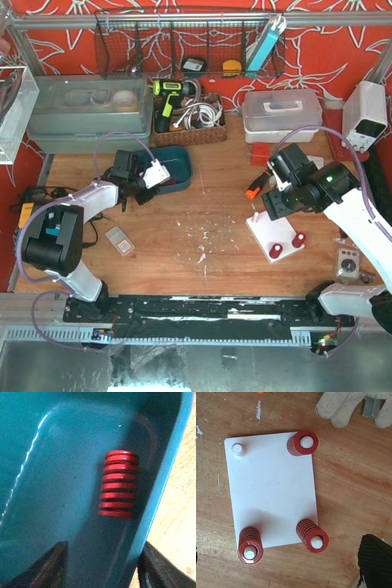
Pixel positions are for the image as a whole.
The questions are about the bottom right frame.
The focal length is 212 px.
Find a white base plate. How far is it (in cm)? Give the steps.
Location: (272, 484)
Edge pixels: (266, 434), (278, 545)
Apparent size = sqrt((278 - 266)^2 + (545 - 434)^2) = 112 px
Actual size ≈ 15.8 cm
Distance = focal length * actual size / apparent size = 212 * 15.8 / 112 = 29.9 cm
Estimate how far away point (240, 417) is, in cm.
30.3
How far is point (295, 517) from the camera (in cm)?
30.3
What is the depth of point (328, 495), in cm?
32.4
